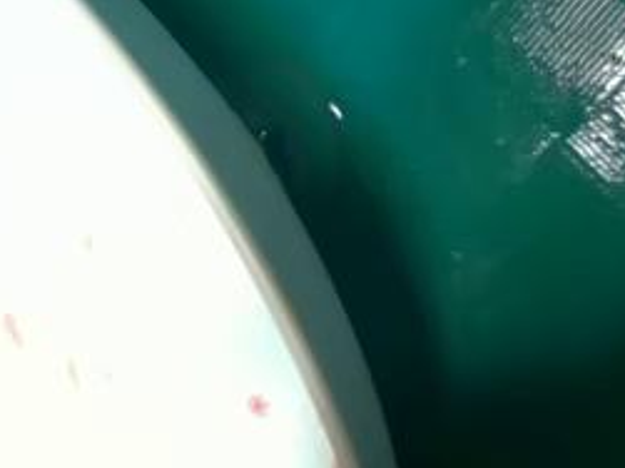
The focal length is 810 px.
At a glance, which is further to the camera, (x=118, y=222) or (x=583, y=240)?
(x=118, y=222)

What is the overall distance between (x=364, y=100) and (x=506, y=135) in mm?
15

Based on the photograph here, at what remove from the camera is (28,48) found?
0.094 metres

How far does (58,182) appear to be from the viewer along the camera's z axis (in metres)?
0.098

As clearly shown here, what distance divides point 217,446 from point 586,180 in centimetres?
5.4

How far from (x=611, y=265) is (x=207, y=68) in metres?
0.046

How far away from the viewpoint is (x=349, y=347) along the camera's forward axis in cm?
8.7

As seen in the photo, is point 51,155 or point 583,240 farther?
point 51,155

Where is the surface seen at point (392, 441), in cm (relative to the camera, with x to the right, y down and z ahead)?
(0.9, 2.4, 9.0)

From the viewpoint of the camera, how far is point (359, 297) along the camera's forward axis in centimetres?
8.8

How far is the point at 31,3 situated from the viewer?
3.62 inches

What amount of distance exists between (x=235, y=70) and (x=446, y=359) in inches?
1.48

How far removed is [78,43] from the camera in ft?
0.295

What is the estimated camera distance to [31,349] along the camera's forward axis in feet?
0.360

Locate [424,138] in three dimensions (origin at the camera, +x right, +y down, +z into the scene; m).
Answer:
(0.011, -0.009, 0.080)

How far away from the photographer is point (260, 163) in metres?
0.087

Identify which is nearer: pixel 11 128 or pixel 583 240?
pixel 583 240

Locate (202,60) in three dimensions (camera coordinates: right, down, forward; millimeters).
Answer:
(-11, -18, 87)

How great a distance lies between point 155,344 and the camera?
0.098 metres
